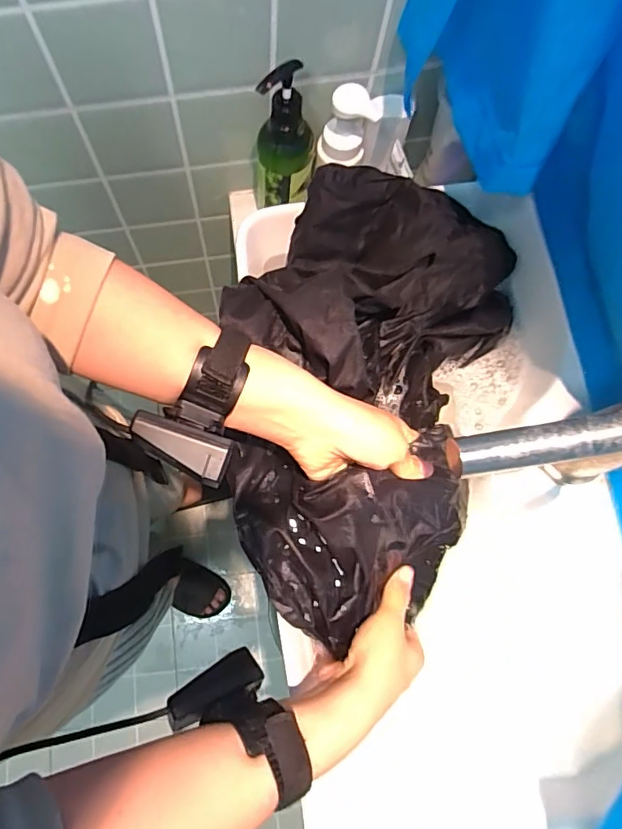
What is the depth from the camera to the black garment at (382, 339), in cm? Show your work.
Opposite edges: (398, 175), (291, 626)
True size across the view ≈ 40.1 cm
Size in pixels = √((398 − 291)² + (626 − 175)²) = 464 px
Focal length ≈ 510 px
Distance = focal length × true size / size in pixels = 510 × 40.1 / 464 = 44.1 cm
